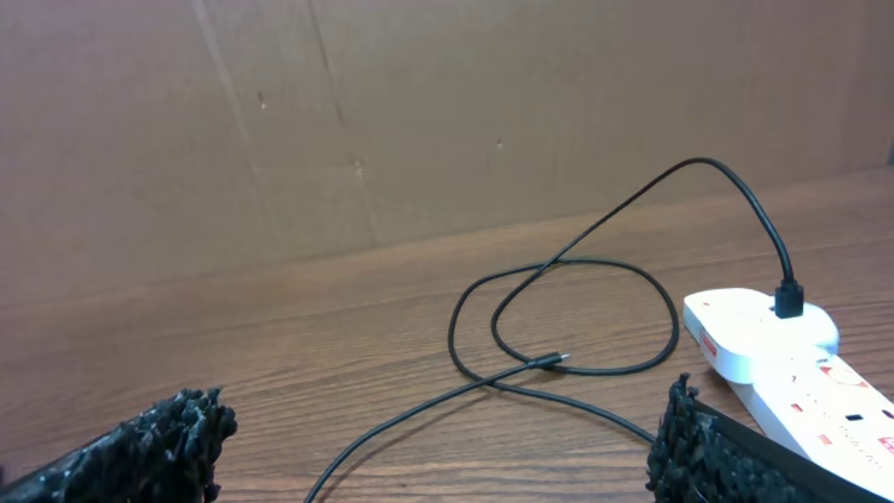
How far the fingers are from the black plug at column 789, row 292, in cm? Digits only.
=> 27.5
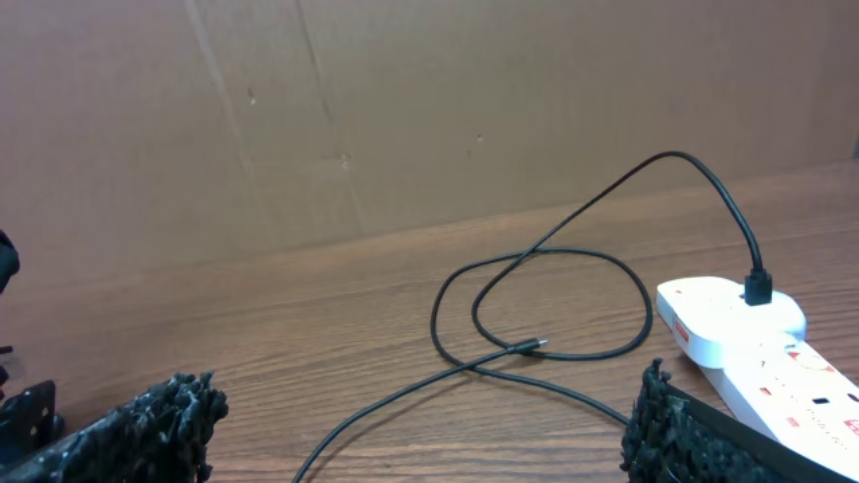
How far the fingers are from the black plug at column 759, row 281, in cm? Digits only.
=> 27.5
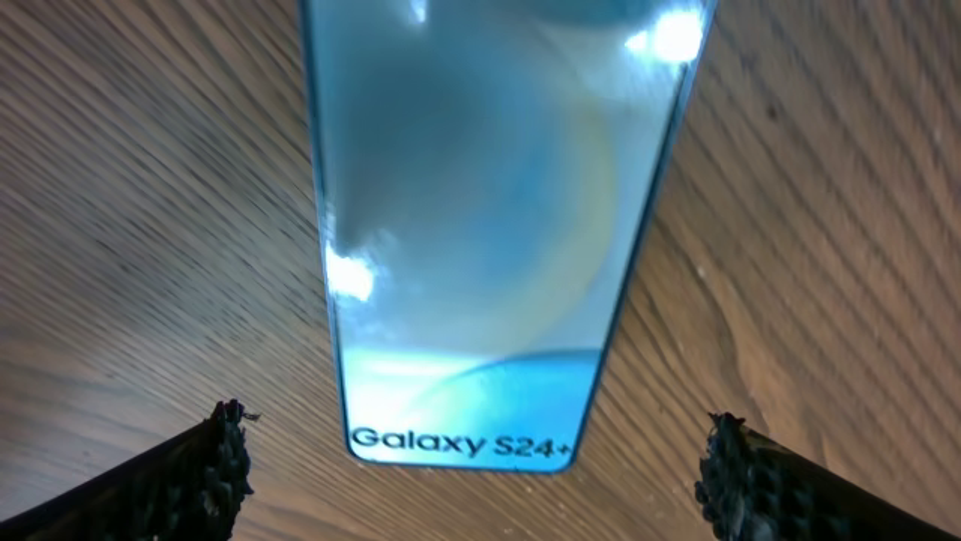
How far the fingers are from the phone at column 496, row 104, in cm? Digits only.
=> 6.8
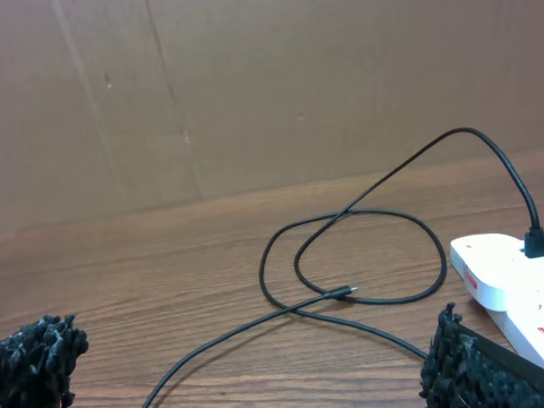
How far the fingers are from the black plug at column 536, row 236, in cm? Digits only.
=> 27.5
